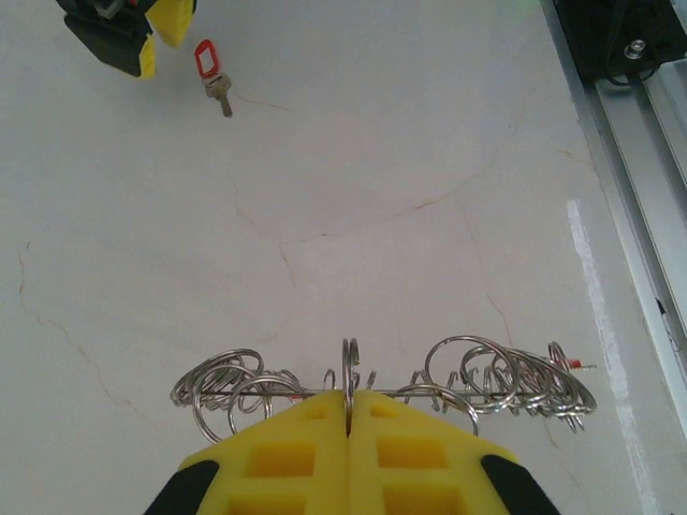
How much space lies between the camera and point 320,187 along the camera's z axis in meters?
0.33

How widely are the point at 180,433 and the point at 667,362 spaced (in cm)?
30.5

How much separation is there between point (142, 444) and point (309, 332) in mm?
141

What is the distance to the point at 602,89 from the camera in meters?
0.30

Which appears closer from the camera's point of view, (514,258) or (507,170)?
(514,258)

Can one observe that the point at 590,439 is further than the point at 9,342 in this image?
No

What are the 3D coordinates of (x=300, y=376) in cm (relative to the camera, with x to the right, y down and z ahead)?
(-2.9, 7.9, 28.1)

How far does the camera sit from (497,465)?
61 millimetres

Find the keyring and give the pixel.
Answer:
(472, 378)

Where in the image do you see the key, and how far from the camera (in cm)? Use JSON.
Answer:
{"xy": [220, 94], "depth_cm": 39.2}

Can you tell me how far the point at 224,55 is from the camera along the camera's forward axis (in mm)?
409

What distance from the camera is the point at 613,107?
29.6cm

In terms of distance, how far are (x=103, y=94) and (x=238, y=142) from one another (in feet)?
0.60

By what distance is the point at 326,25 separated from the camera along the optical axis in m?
0.39

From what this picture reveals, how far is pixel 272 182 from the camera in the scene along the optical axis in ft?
1.12

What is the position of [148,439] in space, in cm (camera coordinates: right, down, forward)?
(-13.6, 12.7, 29.2)

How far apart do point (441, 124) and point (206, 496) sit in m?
0.31

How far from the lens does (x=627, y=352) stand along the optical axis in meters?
0.24

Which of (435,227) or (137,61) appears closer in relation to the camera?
(435,227)
